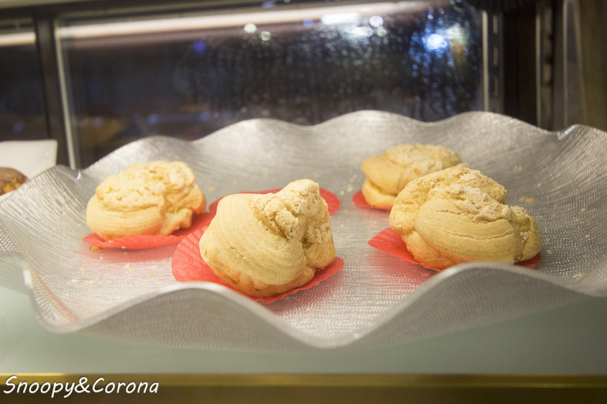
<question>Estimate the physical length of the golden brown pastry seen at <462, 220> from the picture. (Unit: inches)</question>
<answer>About 3.1 in, I think.</answer>
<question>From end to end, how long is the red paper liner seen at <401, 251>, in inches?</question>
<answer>Around 3.9 in long.</answer>
